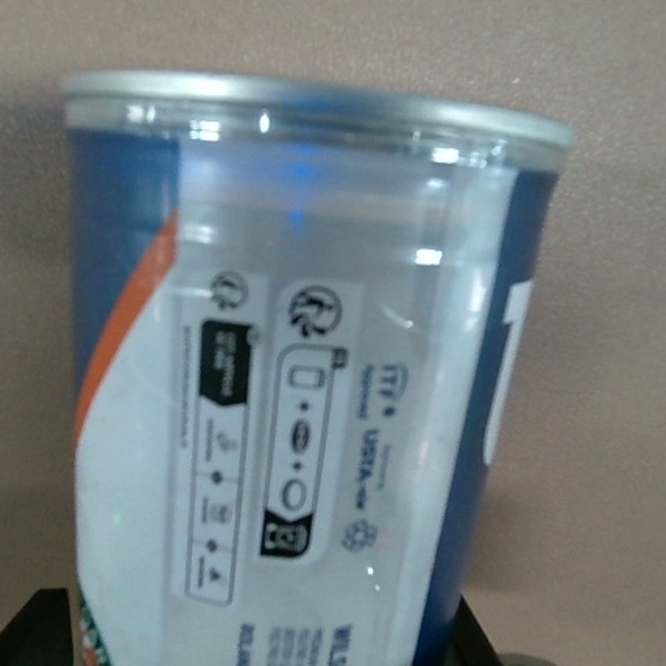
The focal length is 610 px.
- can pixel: column 301, row 453
